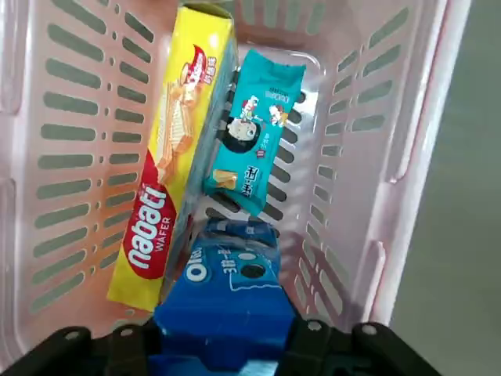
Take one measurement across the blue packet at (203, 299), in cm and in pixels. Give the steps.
Real span: about 5.3 cm
Opposite edges: (155, 311), (278, 281)
Span in the image = sqrt((278 - 155)^2 + (311 - 281)^2) = 127 px
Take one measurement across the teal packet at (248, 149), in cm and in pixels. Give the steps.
Real span: about 11.6 cm
Opposite edges: (233, 199), (275, 63)
Span in the image = sqrt((275 - 233)^2 + (199 - 63)^2) = 142 px
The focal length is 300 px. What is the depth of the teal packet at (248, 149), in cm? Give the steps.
Depth = focal length * real span / span in the image = 300 * 11.6 / 142 = 24.5 cm
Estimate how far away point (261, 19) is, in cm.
23.4
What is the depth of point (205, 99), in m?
0.182
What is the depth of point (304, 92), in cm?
26.9
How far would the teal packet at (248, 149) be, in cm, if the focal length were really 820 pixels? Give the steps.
Depth = focal length * real span / span in the image = 820 * 11.6 / 142 = 67.0 cm
